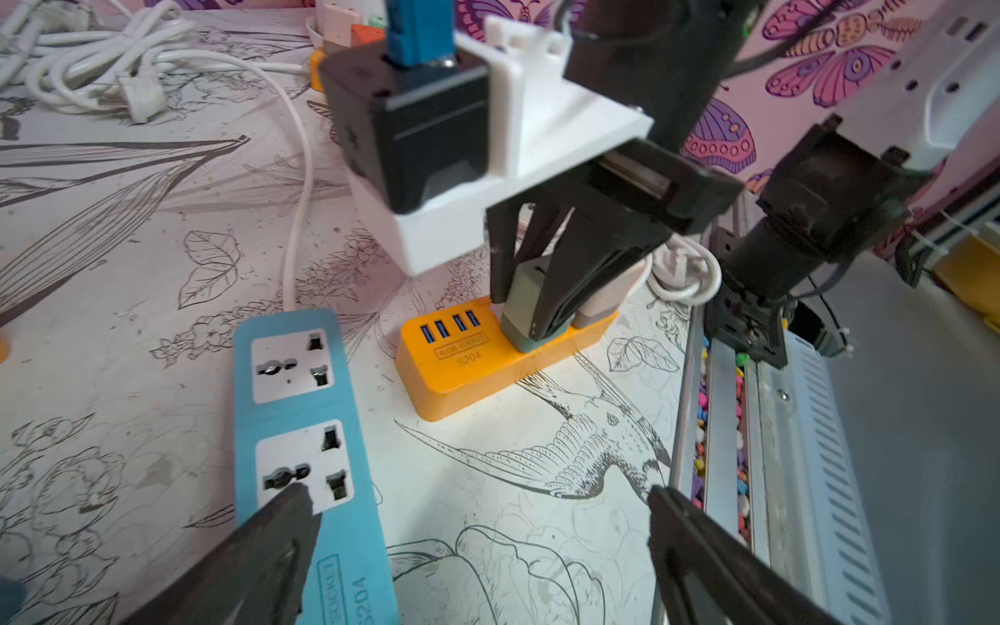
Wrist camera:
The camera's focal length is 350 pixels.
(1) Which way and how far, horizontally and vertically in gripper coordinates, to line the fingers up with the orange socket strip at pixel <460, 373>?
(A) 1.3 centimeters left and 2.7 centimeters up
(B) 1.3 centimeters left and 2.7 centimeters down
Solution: (B)
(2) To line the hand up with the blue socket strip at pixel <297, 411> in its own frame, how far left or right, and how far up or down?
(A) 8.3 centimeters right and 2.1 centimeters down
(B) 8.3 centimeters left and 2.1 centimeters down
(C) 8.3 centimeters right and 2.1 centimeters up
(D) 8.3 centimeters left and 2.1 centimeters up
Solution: (B)
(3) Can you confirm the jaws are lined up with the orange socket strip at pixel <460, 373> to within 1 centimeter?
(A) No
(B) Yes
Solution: (A)
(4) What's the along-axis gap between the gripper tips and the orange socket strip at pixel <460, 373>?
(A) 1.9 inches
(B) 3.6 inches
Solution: (B)
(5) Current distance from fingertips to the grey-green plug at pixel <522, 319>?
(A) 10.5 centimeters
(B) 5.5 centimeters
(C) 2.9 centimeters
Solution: (A)
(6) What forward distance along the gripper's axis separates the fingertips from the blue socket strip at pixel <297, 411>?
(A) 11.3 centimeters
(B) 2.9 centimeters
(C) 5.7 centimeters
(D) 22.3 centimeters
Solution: (C)
